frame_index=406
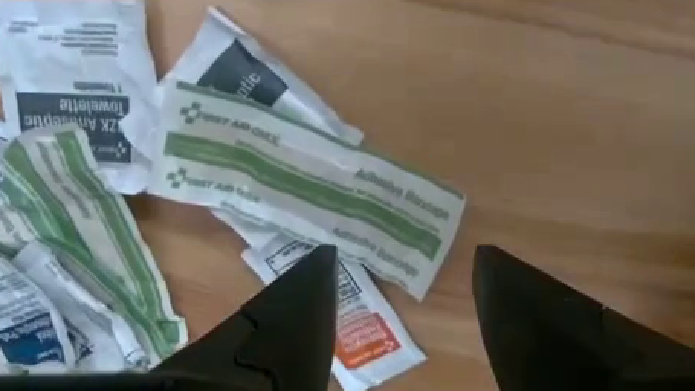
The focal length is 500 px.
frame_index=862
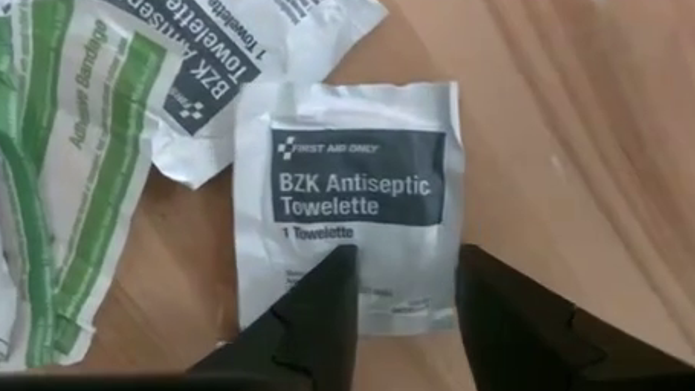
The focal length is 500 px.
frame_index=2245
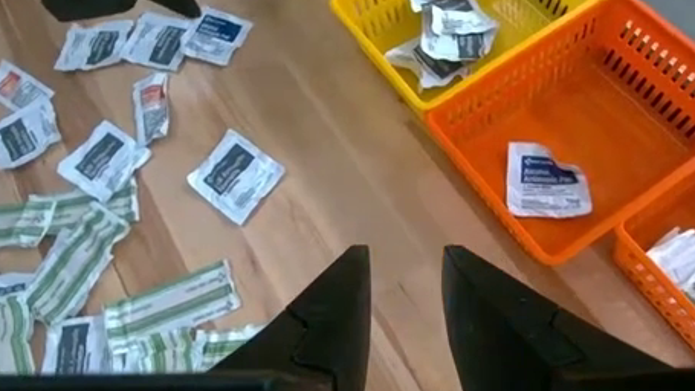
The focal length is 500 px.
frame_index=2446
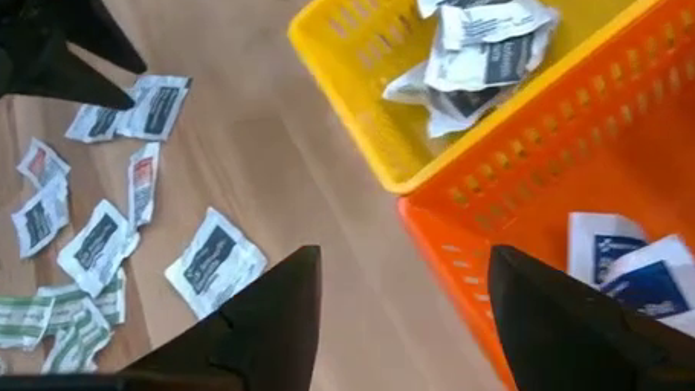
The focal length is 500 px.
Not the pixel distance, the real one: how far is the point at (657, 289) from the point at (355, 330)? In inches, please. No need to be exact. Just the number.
5

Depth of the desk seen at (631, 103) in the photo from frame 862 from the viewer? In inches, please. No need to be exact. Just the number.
4

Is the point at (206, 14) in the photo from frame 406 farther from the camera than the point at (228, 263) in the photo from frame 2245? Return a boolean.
False

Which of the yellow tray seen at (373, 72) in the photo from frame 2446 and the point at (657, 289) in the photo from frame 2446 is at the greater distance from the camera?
yellow tray seen at (373, 72) in the photo from frame 2446

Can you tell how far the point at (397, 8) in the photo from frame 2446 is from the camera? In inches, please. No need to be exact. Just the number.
10

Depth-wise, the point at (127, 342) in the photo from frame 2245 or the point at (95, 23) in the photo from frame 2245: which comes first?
point at (127, 342) in the photo from frame 2245

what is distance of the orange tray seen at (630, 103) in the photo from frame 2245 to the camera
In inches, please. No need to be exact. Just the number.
13

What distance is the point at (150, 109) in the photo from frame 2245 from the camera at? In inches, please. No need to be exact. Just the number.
15

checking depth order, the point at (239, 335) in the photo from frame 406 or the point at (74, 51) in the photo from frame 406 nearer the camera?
point at (239, 335) in the photo from frame 406

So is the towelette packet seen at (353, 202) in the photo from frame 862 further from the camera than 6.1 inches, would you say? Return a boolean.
False

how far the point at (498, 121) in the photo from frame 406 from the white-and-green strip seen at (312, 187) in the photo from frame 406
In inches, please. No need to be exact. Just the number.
2

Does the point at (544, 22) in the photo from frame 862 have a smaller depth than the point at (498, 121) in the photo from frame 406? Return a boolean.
True

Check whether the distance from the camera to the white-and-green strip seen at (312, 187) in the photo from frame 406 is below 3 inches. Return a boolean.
False

